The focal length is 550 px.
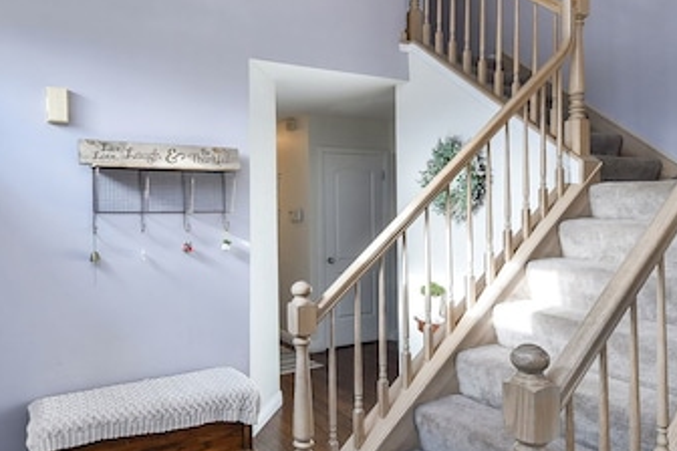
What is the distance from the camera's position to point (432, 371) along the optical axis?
2.39 m

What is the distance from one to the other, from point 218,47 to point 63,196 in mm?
1234

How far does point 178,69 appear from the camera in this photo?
3.11m

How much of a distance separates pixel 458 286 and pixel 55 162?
2.46 meters

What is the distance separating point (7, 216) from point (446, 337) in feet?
7.24

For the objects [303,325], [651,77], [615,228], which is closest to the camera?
[303,325]

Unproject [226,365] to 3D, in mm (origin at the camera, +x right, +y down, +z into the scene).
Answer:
(-684, 844, 3298)

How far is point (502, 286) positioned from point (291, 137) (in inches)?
142

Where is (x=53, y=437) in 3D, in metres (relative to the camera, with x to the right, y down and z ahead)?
(-1.29, 0.96, 2.42)

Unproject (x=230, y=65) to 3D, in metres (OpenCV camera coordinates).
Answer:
(-0.65, -0.96, 3.28)

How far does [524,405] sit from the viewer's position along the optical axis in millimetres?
1213

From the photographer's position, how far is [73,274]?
283 cm

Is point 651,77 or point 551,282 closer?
point 551,282

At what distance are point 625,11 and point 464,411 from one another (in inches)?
123

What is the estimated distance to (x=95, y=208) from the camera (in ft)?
9.39

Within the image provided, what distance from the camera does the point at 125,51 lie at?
2.95 m

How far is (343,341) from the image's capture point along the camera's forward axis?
227 inches

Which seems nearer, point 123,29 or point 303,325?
point 303,325

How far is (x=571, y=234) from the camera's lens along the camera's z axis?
9.15ft

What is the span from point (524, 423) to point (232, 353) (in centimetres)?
237

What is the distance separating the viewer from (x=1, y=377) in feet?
8.75

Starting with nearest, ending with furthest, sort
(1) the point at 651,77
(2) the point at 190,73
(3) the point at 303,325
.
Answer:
(3) the point at 303,325, (2) the point at 190,73, (1) the point at 651,77

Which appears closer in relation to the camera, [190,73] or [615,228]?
[615,228]
